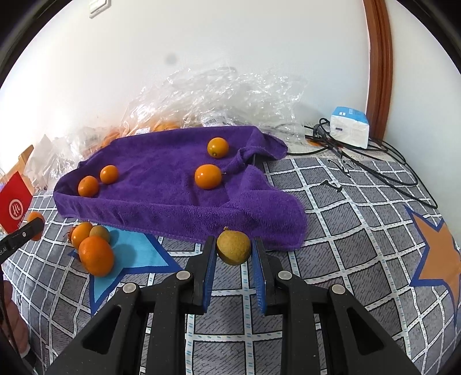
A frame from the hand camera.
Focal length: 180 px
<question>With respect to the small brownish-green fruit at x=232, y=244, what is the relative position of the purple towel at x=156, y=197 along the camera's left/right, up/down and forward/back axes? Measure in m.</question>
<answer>left by 0.100, then up by 0.028, then forward by 0.107</answer>
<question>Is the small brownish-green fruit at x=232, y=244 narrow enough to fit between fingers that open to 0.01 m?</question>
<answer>nope</answer>
